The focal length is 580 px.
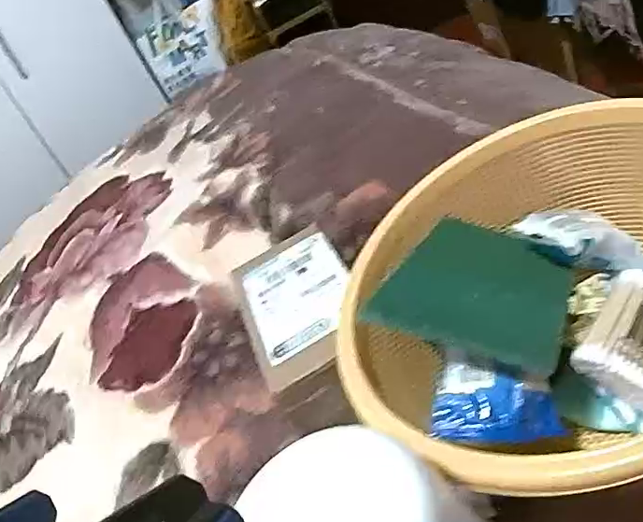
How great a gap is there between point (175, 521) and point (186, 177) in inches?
31.26

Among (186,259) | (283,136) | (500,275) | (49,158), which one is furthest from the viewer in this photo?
(49,158)

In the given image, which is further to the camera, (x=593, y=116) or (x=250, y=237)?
(x=250, y=237)

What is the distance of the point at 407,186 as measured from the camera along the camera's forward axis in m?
0.58

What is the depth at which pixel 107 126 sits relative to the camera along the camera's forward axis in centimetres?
176.2

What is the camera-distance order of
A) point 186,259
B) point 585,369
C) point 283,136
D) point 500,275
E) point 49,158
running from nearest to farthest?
point 585,369 → point 500,275 → point 186,259 → point 283,136 → point 49,158

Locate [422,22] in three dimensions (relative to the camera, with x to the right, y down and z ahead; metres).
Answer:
(0.405, -1.113, 2.483)

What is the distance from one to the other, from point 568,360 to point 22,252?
46.96 inches

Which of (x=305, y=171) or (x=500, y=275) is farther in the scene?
(x=305, y=171)

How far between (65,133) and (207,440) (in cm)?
156.7

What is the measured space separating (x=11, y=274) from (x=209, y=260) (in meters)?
0.72

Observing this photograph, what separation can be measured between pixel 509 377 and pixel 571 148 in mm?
194

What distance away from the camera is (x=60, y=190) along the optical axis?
1305mm

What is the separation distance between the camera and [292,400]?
1.176 feet

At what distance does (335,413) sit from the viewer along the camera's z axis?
0.37 m

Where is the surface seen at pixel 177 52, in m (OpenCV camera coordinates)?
(-0.493, -0.673, 1.745)

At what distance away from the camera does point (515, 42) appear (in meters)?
1.83

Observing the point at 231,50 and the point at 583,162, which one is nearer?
the point at 583,162

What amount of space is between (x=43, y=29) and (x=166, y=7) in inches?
16.34

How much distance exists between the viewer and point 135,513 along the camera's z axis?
0.442 feet

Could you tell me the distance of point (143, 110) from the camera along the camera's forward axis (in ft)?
5.88

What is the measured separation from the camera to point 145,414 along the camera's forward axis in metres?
0.52

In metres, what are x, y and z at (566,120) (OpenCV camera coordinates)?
(0.165, -0.103, 0.369)
